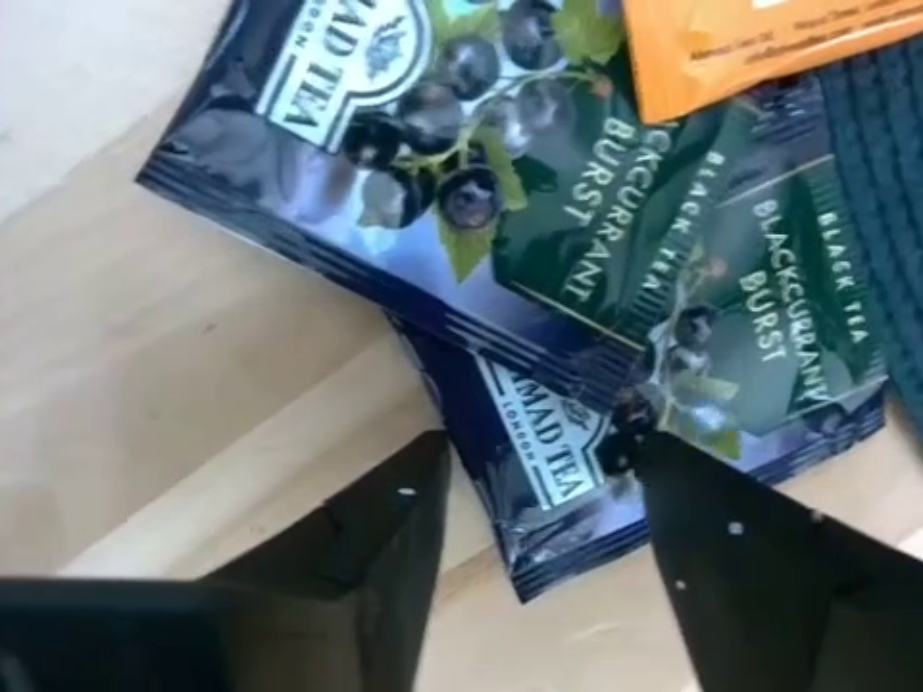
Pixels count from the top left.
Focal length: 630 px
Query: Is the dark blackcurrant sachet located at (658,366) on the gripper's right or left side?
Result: Right.
